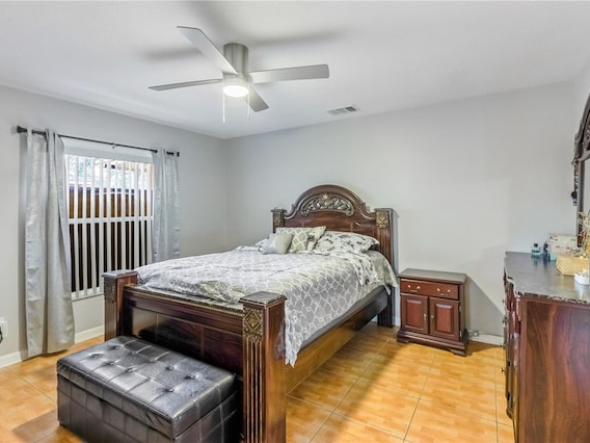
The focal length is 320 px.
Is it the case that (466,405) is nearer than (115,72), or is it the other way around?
(466,405)

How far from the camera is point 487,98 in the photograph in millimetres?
3317

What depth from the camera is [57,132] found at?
3.27 meters

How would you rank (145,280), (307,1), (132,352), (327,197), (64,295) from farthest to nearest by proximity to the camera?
(327,197) → (64,295) → (145,280) → (132,352) → (307,1)

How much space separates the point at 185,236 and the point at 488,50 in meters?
4.01

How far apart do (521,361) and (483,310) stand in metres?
2.03

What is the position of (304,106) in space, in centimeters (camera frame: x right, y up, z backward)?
(11, 130, -362)

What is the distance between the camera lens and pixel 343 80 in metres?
2.90

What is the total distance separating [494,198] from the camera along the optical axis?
3290mm

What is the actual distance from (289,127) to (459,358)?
3450mm

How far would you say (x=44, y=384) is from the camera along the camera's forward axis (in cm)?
262

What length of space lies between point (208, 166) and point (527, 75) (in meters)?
4.03

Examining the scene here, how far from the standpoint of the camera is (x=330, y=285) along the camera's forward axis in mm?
2617

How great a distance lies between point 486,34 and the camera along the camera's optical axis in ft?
7.02

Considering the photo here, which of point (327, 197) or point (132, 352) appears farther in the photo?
point (327, 197)

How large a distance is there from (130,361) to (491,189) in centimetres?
354

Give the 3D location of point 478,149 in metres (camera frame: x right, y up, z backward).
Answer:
(1.93, 0.76, -3.38)

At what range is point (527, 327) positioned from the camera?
5.12 feet

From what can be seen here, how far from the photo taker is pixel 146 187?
4.13 m

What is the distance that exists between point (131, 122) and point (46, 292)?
2.11 meters

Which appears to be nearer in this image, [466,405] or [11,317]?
[466,405]

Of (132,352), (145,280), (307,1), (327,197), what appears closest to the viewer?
(307,1)

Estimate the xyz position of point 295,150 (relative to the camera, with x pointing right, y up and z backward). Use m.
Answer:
(0.01, 1.02, -4.59)
